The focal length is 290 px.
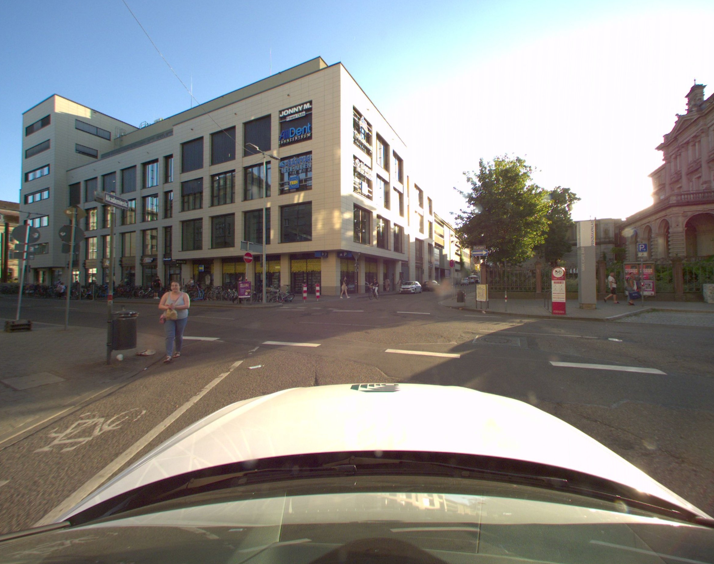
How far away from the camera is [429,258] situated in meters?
57.3

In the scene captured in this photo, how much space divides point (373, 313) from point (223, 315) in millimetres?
6742

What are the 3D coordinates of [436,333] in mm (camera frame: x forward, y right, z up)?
(8204, 2252, -1428)

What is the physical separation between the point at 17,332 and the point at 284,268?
1929 cm

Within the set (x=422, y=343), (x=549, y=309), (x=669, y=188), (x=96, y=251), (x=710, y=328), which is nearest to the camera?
(x=422, y=343)

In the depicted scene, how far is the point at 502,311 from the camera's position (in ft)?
48.3

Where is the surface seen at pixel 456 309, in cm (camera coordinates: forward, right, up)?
(1616, 557, -146)

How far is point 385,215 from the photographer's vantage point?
31850 millimetres

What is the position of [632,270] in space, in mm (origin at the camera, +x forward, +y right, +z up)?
(16517, 16219, 694)

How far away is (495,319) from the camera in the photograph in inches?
479

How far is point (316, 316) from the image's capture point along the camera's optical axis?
1254cm

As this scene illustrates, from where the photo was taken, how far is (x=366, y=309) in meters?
15.7

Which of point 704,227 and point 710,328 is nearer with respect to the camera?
point 710,328

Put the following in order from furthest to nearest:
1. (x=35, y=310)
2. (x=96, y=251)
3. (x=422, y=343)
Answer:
(x=96, y=251) → (x=35, y=310) → (x=422, y=343)

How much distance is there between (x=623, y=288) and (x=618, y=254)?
36.9 metres

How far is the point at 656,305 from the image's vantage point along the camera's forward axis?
14828mm

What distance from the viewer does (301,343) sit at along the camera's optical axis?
7.41 m

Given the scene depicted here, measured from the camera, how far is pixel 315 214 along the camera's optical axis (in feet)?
81.9

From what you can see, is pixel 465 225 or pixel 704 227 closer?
pixel 465 225

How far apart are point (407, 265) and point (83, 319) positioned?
1422 inches

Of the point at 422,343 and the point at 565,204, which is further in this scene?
the point at 565,204

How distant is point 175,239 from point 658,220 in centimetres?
5154

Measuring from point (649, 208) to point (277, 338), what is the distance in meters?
41.3
